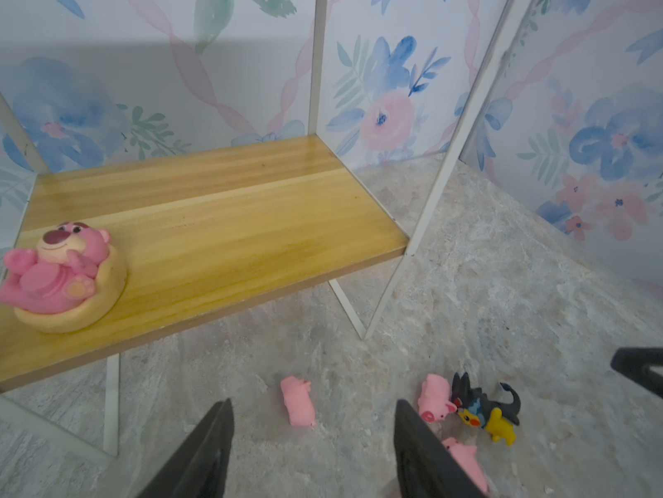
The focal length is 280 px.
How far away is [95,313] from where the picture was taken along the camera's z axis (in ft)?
0.520

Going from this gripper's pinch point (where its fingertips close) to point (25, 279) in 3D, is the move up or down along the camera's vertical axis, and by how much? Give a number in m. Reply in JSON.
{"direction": "up", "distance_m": 0.036}

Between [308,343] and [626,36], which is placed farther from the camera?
[626,36]

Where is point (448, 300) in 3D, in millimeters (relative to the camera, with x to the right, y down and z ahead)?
(167, 70, 414)

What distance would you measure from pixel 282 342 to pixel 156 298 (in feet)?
0.610

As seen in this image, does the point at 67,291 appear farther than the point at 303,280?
No

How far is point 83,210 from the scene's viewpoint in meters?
0.220

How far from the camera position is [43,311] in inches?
5.66

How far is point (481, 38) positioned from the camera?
0.600m

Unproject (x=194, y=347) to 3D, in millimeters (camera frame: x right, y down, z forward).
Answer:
(-163, 110, 318)

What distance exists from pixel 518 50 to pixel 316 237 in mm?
659

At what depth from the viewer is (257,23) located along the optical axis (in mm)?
397

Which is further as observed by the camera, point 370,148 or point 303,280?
point 370,148

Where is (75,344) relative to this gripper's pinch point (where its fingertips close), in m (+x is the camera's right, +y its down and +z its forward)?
(-0.145, 0.001, 0.059)

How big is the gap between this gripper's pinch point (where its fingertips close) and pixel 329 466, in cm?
22.1

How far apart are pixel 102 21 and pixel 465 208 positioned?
2.032 feet

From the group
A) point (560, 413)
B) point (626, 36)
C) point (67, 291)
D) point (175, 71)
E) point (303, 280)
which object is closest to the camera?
point (67, 291)

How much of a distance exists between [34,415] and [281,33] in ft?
1.606

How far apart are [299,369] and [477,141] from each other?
0.692m

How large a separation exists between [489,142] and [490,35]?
207 mm

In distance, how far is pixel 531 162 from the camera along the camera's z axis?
641 mm

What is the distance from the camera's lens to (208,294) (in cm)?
18.6

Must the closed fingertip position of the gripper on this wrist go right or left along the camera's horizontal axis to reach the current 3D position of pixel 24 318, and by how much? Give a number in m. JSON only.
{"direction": "left", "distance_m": 0.166}

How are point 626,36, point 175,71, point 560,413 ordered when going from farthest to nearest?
point 626,36, point 175,71, point 560,413

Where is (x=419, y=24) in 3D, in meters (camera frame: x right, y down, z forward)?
(0.158, -0.379, 0.521)

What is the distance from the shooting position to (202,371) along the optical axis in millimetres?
302

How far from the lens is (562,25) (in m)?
0.539
